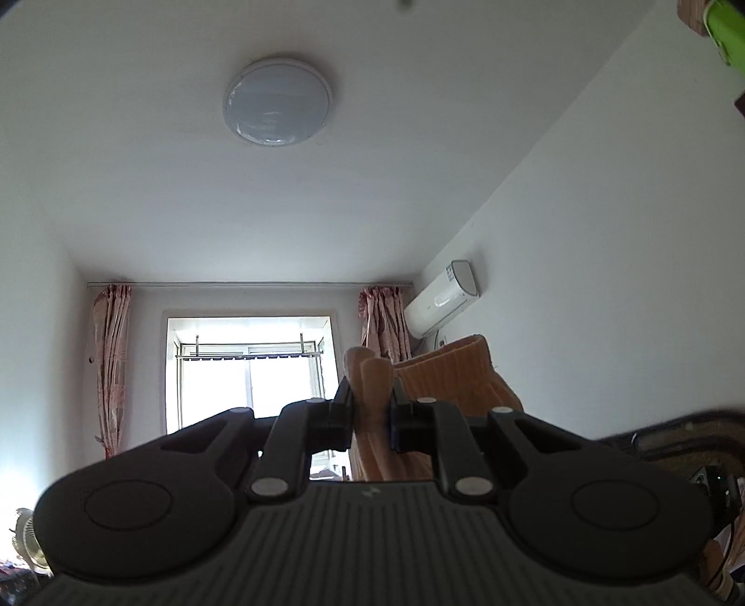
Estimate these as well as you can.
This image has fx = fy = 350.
Prompt: I need the width of the air conditioner seen at [443, 299].
Response: ~0.30 m

Prompt: Given the thin peach garment seen at [373, 380] and the round lamp seen at [278, 103], return the one closer to the camera.
Response: the thin peach garment

